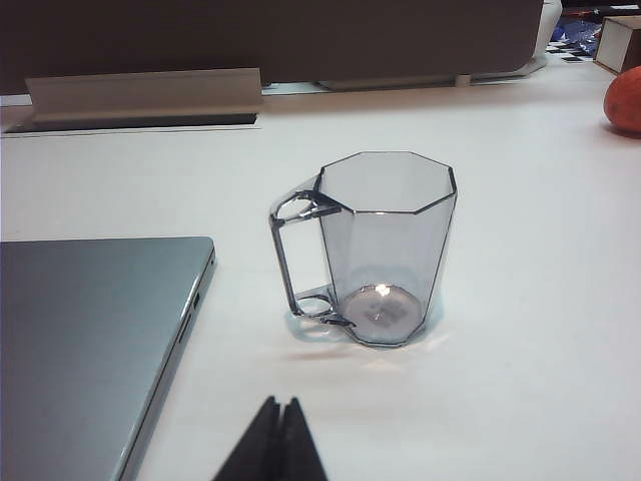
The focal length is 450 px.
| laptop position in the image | <90, 332> |
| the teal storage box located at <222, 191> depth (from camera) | no teal storage box in view |
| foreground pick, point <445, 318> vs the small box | point <445, 318> |
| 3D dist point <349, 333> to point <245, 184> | 9.7 inches |
